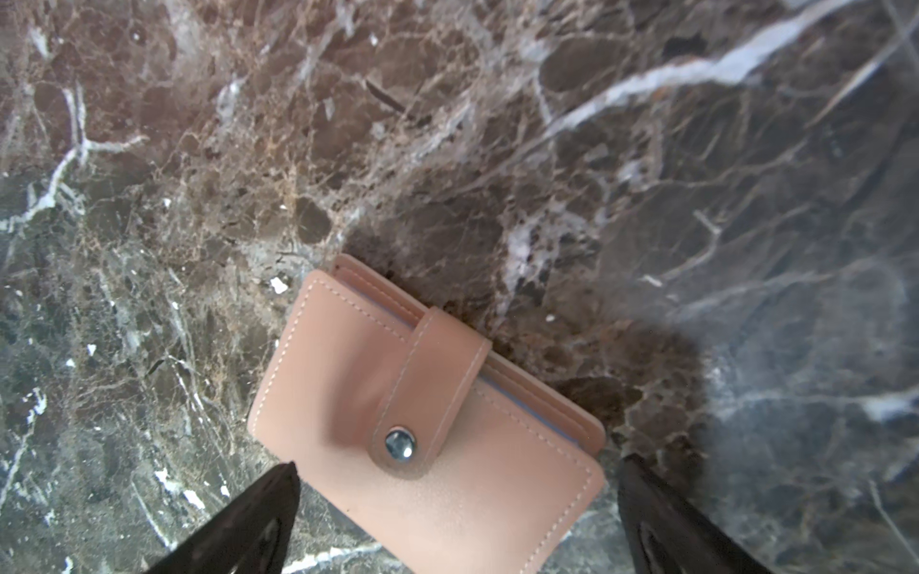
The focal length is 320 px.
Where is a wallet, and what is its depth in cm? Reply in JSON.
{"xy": [432, 439], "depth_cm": 9.4}
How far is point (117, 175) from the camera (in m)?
0.151
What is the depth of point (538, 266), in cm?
9.8
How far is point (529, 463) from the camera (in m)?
0.092
